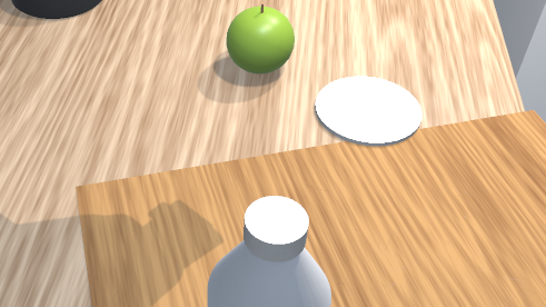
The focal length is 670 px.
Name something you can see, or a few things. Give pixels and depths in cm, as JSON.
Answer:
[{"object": "coaster", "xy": [368, 110], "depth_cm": 67.0}]

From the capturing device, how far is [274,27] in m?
0.669

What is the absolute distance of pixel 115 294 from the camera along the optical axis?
0.498 m

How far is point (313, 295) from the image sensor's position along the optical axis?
33.5 centimetres

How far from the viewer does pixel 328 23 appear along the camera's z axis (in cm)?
78.8

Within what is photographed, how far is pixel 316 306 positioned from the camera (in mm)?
337

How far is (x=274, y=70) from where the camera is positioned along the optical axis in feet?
2.287

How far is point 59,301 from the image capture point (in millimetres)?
489

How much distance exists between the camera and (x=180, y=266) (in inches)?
20.52
